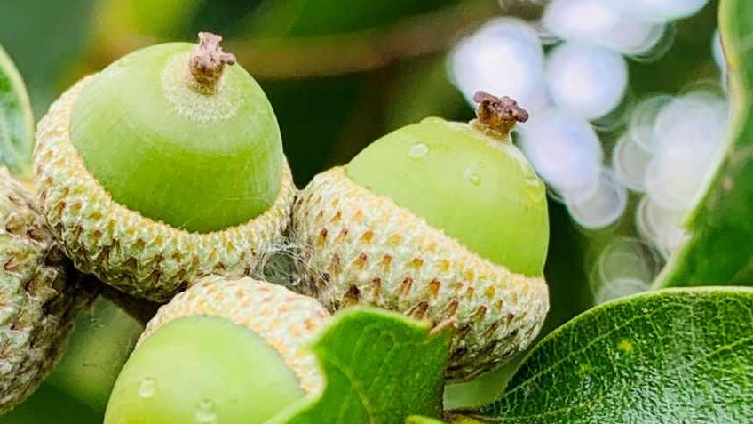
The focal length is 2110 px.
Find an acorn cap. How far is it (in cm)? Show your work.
Location: (411, 273)
Endpoints: (294, 211), (534, 339)
Size in pixels = √((534 − 294)² + (339 − 211)²) = 272 px
Physical size ≈ 1.6 cm
Distance from the camera = focal length × physical size / size in pixels = 2110 × 1.6 / 272 = 12.4 cm
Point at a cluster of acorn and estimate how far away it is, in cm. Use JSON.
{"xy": [170, 246], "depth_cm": 12.6}
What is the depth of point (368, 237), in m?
0.125
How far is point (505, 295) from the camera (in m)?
0.125
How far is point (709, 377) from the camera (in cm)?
11.6
